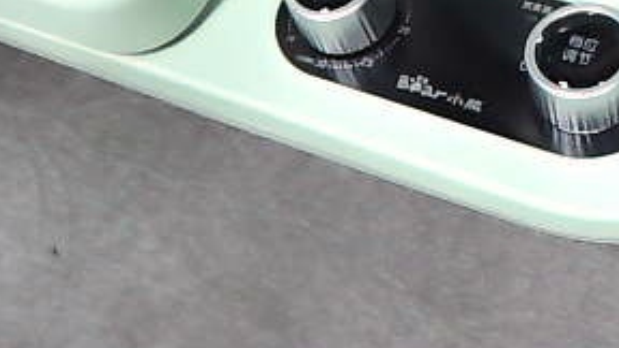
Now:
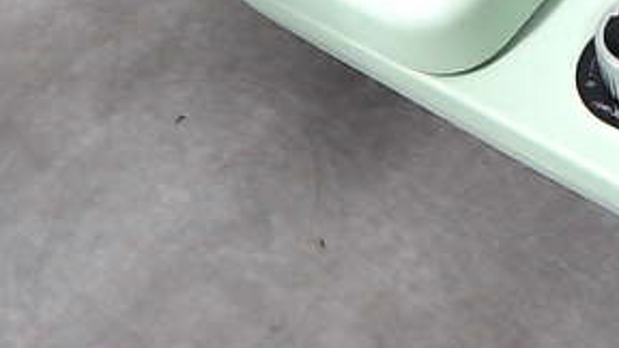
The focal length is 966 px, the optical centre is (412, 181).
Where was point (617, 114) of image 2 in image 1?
[321, 65]
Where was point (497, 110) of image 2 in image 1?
[205, 80]
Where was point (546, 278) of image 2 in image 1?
[290, 240]
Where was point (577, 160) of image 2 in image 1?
[288, 116]
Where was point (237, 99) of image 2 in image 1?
out of view
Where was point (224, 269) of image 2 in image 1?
out of view
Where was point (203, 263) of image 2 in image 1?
out of view
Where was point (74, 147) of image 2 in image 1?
out of view
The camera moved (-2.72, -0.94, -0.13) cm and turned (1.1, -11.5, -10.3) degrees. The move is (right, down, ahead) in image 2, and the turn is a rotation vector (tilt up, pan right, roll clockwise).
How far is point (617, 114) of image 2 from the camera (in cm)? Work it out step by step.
Match in image 1: (321, 65)
Lens distortion: small
Without the rotation = (321, 65) rotated by (-1.1, 11.5, 10.3) degrees = (535, 86)
Shift in x = 535 − 617 = -82 px
Pixels from centre = 535 − 412 = 123 px
Depth = (focal length × move right − pixels from centre × move ahead) ÷ shift = (966 × (-2.72) − 123 × (-0.13)) ÷ (-82) = (-2627.52 − (-15.99)) ÷ (-82) = -2611.53 ÷ (-82) = 31.8 cm
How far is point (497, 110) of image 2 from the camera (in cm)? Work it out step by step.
Match in image 1: (205, 80)
Lens distortion: small
Without the rotation = (205, 80) rotated by (-1.1, 11.5, 10.3) degrees = (420, 83)
Shift in x = 420 − 497 = -77 px
Pixels from centre = 420 − 412 = 8 px
Depth = (focal length × move right − pixels from centre × move ahead) ÷ shift = (966 × (-2.72) − 8 × (-0.13)) ÷ (-77) = (-2627.52 − (-1.04)) ÷ (-77) = -2626.48 ÷ (-77) = 34.1 cm
